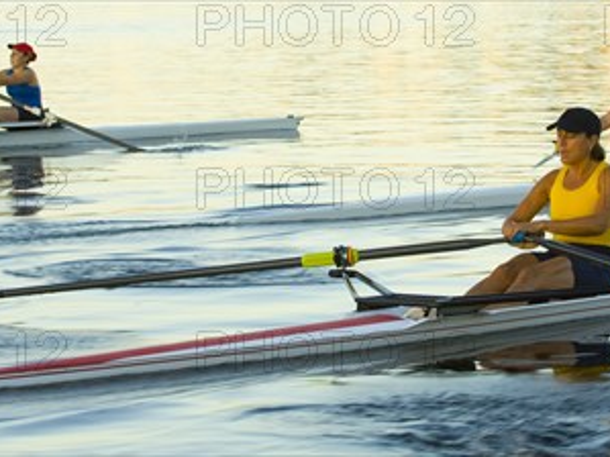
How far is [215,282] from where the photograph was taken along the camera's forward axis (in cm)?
1493

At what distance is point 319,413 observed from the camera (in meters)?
10.4

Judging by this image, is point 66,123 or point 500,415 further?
point 66,123

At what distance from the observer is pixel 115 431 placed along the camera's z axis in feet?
33.2

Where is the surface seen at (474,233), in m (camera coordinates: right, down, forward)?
(1.37, 0.04, 17.16)

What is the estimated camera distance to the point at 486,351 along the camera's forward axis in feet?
38.1

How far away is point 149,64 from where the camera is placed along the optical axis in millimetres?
47502

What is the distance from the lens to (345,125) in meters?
30.2

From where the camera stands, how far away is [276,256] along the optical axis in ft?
53.1

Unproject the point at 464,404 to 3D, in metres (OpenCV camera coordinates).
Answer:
(0.78, 0.87, 10.47)

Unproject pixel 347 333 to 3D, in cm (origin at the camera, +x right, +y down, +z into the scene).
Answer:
(23, 56, 1141)

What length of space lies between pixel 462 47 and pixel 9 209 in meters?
33.7

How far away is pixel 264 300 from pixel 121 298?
0.97 meters

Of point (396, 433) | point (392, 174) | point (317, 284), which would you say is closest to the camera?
point (396, 433)

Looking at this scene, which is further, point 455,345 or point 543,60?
point 543,60

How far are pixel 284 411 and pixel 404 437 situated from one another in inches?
33.0

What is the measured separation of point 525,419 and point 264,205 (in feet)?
32.7

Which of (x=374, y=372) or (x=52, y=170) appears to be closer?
(x=374, y=372)

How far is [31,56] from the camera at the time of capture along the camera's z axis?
2475cm

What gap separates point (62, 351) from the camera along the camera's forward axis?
12.2m

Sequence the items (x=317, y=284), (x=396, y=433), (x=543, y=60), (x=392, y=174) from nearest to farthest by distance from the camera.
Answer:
(x=396, y=433), (x=317, y=284), (x=392, y=174), (x=543, y=60)

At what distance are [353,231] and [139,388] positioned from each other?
6802mm

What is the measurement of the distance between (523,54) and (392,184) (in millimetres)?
27169
